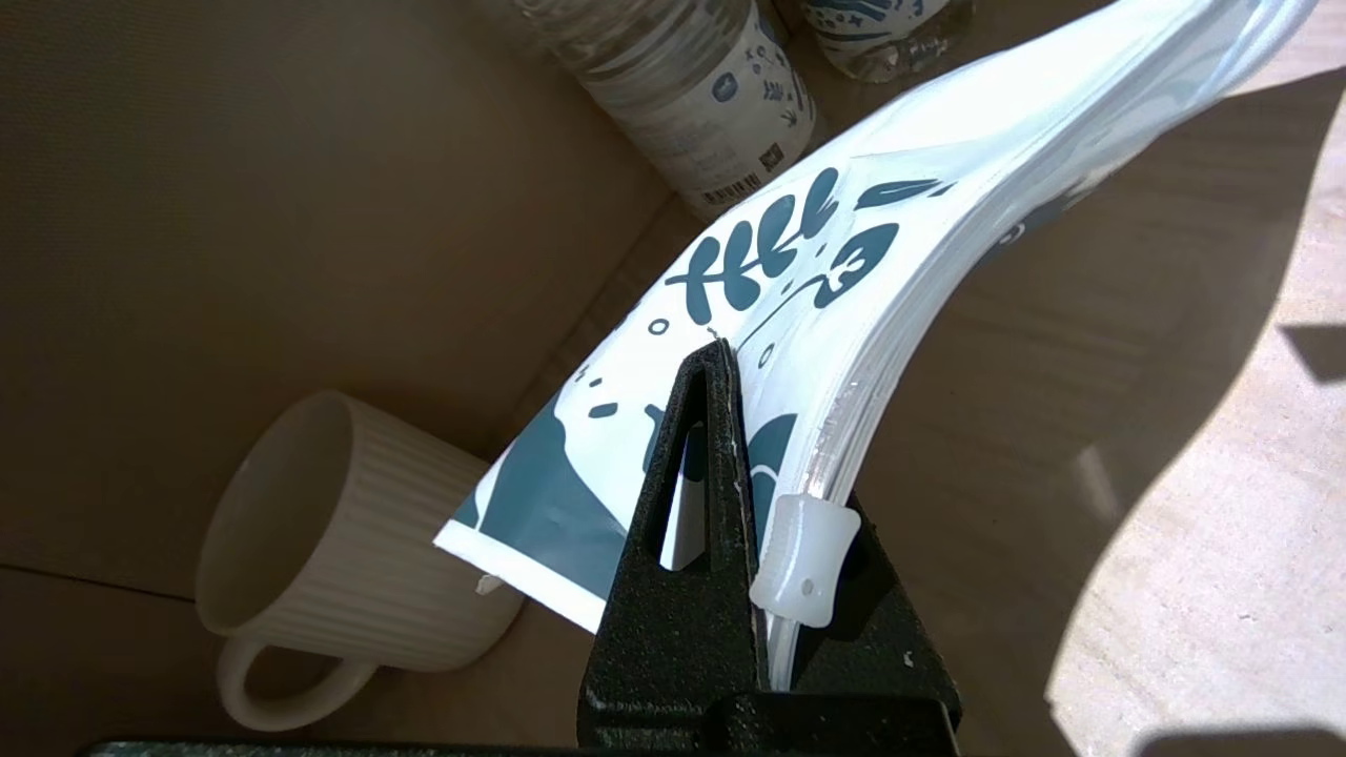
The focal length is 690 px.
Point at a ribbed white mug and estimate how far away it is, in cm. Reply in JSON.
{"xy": [329, 579], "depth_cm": 22.1}
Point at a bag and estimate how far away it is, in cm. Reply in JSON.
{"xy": [820, 274], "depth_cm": 10.7}
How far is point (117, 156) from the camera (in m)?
0.213
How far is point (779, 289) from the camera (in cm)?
12.3
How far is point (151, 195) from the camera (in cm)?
22.3
